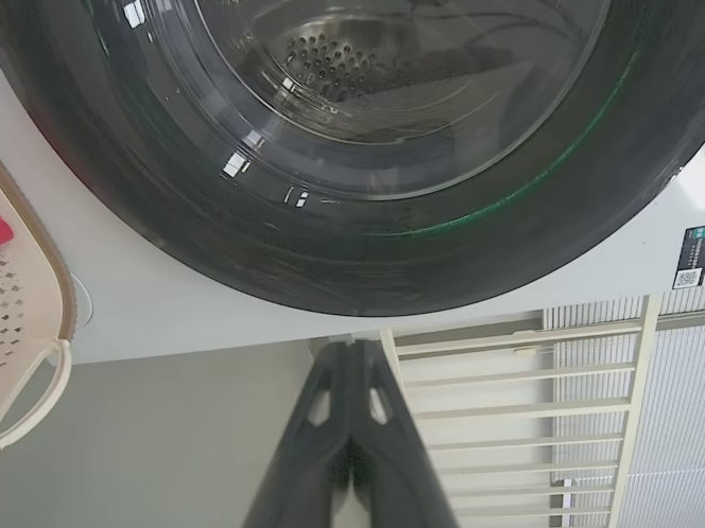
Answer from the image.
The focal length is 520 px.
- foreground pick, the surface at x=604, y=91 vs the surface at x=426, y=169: surface at x=604, y=91
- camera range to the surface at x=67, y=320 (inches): 19.4
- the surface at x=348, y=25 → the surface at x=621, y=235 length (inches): 11.4
